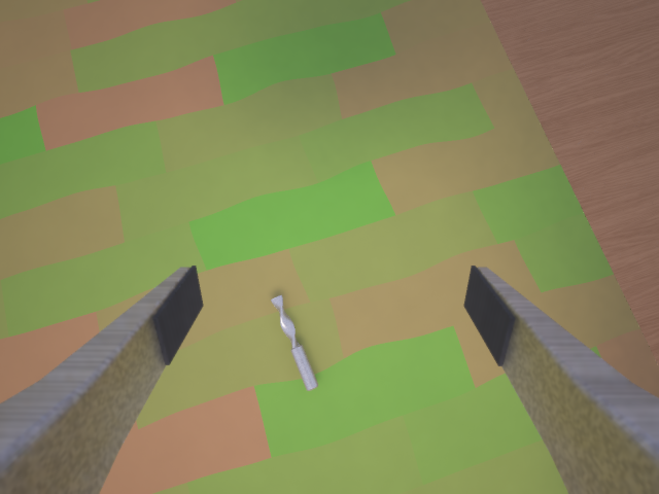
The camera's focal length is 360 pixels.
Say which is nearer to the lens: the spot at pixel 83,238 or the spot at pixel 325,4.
the spot at pixel 83,238
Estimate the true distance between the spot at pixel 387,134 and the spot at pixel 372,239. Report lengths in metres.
~0.105 m
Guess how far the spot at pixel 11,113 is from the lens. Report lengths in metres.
~0.351 m
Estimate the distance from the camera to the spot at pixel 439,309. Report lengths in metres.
~0.309 m
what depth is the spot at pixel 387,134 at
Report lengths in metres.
~0.343 m
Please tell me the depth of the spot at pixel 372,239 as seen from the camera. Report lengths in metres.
~0.322 m
